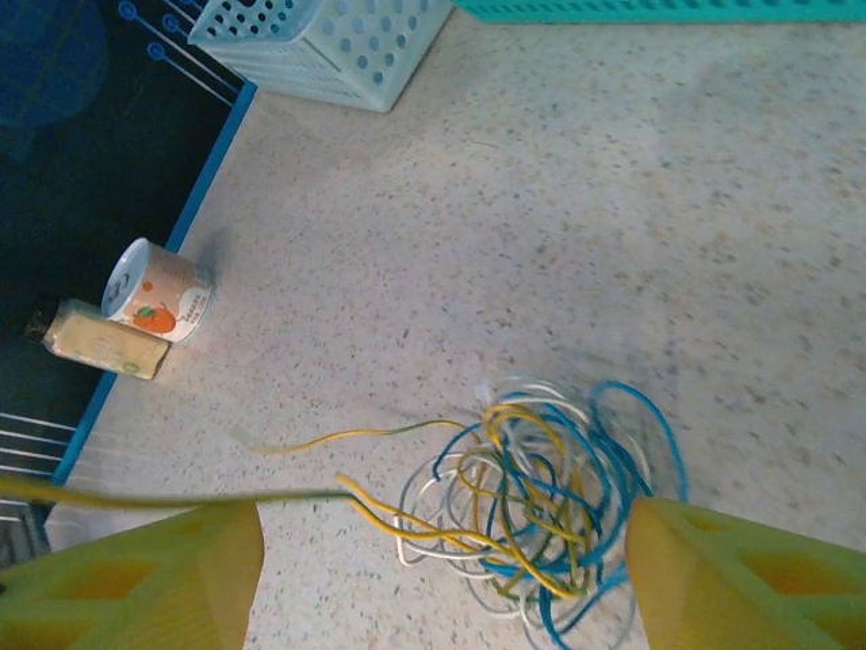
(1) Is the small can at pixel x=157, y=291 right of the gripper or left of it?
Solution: left
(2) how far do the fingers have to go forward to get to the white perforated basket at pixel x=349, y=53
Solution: 0.315 meters
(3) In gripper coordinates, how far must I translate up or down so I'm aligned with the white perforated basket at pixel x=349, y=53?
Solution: up: 0.082 meters
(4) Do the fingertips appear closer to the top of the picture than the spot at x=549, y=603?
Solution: yes
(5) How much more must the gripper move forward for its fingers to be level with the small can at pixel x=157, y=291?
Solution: 0.329 meters
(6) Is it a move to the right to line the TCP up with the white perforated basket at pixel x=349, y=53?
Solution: no
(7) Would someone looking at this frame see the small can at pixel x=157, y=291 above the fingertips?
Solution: yes
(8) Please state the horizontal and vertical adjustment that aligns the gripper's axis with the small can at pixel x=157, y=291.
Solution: left: 0.229 meters; down: 0.089 meters
